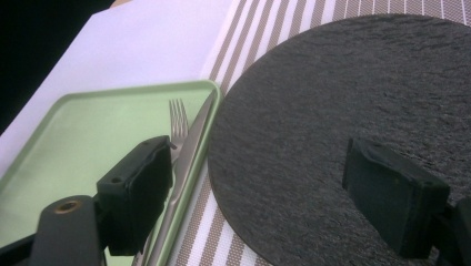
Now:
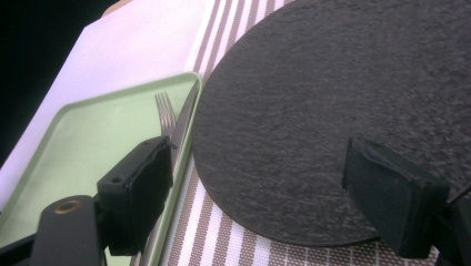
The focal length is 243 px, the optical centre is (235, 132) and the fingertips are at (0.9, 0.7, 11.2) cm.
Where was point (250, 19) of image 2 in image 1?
[273, 35]
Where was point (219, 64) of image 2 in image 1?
[241, 78]
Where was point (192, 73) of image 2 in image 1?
[209, 82]
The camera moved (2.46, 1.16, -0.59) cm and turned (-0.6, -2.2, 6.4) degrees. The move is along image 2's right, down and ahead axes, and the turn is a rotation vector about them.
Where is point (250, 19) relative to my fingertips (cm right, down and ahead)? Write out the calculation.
Match in image 1: (273, 35)
Lens distortion: small
Without the rotation = (273, 35) rotated by (0.6, 2.2, -6.4) degrees = (271, 27)
Shift in x = 271 - 250 = 21 px
Pixels from centre = 271 - 235 = 36 px
Depth = (focal length · move right - pixels from centre · move ahead) / shift = (243 · 2.46 - 36 · (-0.59)) / 21 = (597.78 - (-21.24)) / 21 = 619.02 / 21 = 29.5 cm
Right of the camera ≈ 1.9 cm
Down from the camera ≈ -13.9 cm
From the fingertips = (right, down, depth) - fingertips = (1.9, -13.9, 29.5) - (0.9, 0.7, 11.2) = (1.0, -14.6, 18.3) cm
Between the fingers? no
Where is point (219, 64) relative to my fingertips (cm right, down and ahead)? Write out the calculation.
Match in image 1: (241, 78)
Lens distortion: small
Without the rotation = (241, 78) rotated by (0.6, 2.2, -6.4) degrees = (244, 74)
Shift in x = 244 - 219 = 25 px
Pixels from centre = 244 - 235 = 9 px
Depth = (focal length · move right - pixels from centre · move ahead) / shift = (243 · 2.46 - 9 · (-0.59)) / 25 = (597.78 - (-5.31)) / 25 = 603.09 / 25 = 24.1 cm
Right of the camera = (x - centre x) · depth / focal length = (219 - 235) · 24.1 / 243 = -1.6 cm
Down from the camera = (y - centre y) · depth / focal length = (64 - 132) · 24.1 / 243 = -6.7 cm
From the fingertips = (right, down, depth) - fingertips = (-1.6, -6.7, 24.1) - (0.9, 0.7, 11.2) = (-2.5, -7.4, 12.9) cm
Between the fingers? no
